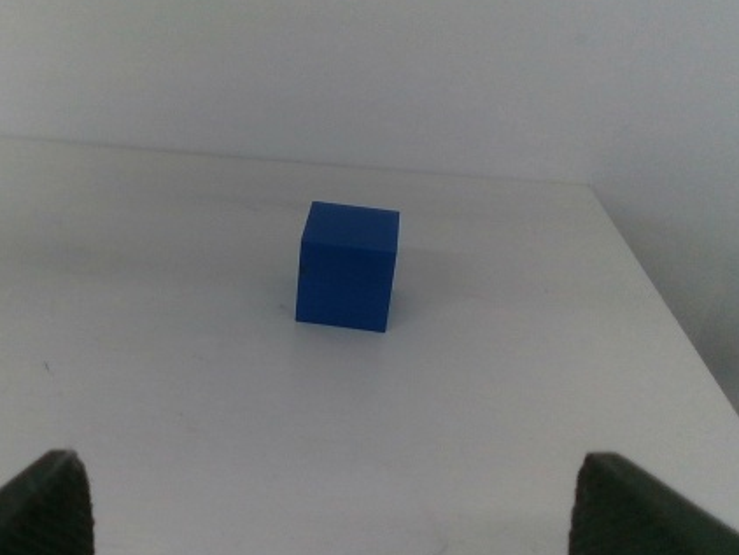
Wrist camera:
how wide would u say the blue cube is
=> About 51mm, judging by the image.
camera to the blue cube distance pls
=> Around 422mm.
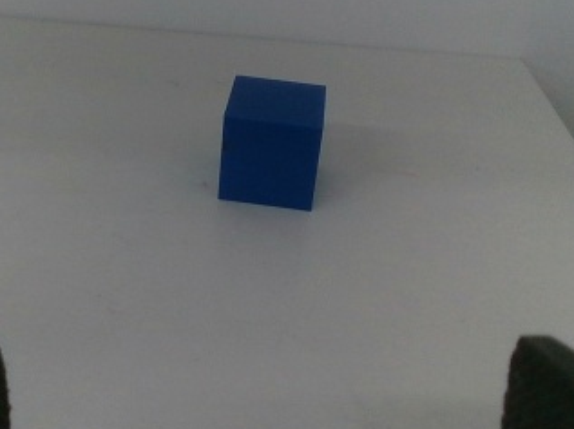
camera to the blue cube distance pls
=> Around 421mm.
